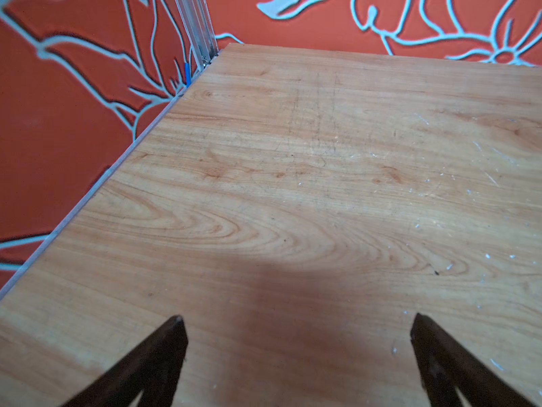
Does the spot at pixel (193, 208) or the spot at pixel (321, 350) sit farther from the camera? spot at pixel (193, 208)
please estimate depth for the spot at pixel (157, 54)
Use m. 0.364
The spot at pixel (248, 334) and the spot at pixel (199, 237): how much farther off is the second one (m)? 0.048
